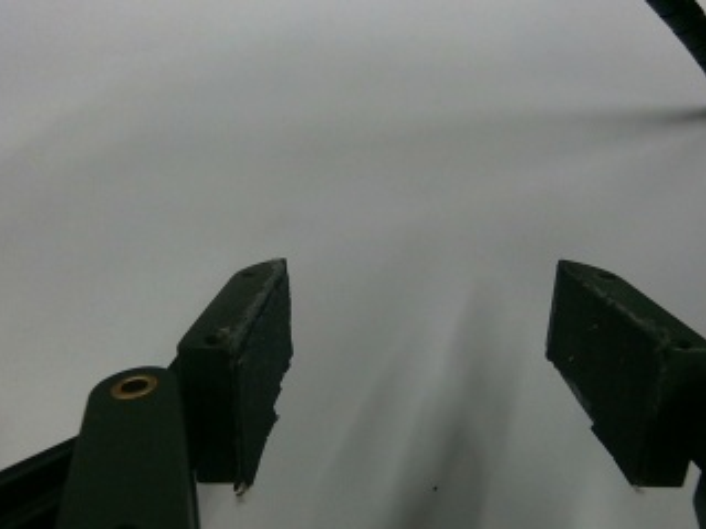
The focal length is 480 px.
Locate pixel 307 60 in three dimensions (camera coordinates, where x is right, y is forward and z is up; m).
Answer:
(-0.024, 0.260, 0.110)

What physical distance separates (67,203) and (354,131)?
0.12 meters

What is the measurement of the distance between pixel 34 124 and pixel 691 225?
0.951ft

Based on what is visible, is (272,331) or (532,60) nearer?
(272,331)

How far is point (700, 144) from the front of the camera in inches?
8.23

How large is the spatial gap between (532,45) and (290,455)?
252 millimetres

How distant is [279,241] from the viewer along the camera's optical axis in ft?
0.59

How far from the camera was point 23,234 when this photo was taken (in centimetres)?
18.7

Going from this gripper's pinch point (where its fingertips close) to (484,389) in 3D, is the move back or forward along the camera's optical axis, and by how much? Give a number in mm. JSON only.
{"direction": "forward", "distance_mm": 29}

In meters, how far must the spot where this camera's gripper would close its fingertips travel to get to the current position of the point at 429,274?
0.06

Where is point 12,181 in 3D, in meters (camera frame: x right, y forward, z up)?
(-0.141, 0.206, 0.034)

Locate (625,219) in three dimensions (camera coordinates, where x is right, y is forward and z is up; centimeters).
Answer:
(10.7, 18.2, 1.8)

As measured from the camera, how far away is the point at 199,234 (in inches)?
7.26

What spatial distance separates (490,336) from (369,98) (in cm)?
14.0

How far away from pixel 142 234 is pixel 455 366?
12.5cm

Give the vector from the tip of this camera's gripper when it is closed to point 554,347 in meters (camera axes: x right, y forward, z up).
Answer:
(0.027, -0.014, -0.010)

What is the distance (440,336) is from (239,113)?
0.485 feet

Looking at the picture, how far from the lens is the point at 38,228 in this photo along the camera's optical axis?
0.19 meters

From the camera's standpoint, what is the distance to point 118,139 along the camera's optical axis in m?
0.22

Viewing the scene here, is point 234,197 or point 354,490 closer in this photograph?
point 354,490

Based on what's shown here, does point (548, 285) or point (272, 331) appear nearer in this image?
point (272, 331)

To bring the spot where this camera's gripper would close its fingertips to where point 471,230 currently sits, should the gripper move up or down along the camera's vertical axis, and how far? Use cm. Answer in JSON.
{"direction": "up", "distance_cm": 2.1}

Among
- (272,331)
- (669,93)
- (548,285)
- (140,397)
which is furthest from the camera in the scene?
(669,93)

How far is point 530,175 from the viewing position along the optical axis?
199mm

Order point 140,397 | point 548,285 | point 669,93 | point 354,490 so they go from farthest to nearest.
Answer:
point 669,93, point 548,285, point 354,490, point 140,397

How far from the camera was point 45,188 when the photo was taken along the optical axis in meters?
0.20

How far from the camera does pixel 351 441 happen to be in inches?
5.27
